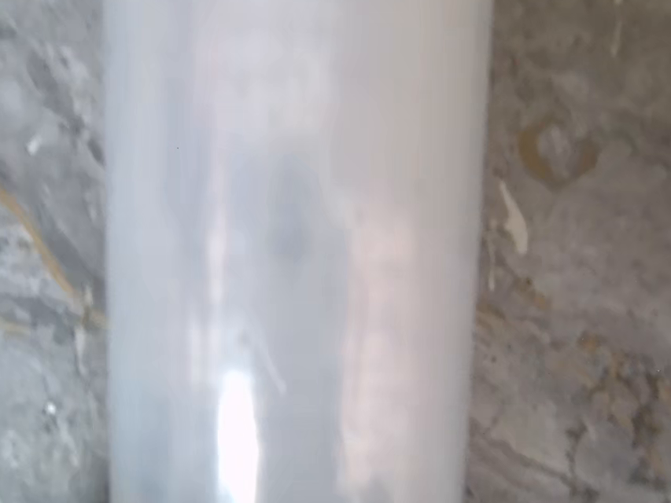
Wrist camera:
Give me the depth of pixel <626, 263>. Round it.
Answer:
11 cm
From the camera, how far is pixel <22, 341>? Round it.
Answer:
9 cm
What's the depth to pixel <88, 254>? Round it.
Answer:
10 cm
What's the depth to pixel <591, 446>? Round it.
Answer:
11 cm
